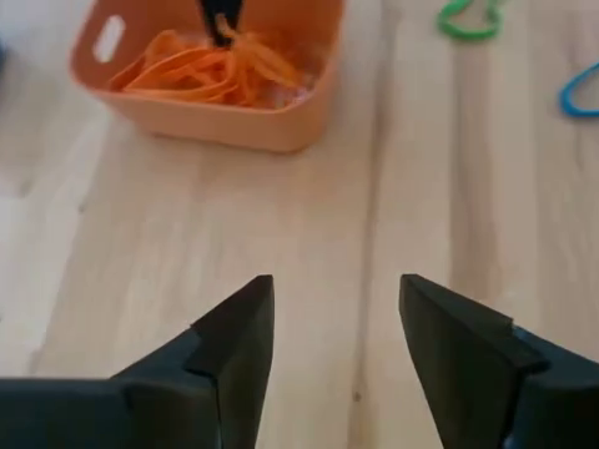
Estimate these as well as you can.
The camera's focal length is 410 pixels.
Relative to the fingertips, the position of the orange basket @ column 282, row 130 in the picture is higher.
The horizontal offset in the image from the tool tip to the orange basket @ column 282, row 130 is 0.019 metres to the left.
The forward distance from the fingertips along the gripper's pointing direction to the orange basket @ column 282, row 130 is 0.128 metres.
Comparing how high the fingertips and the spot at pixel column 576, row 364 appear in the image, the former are higher.
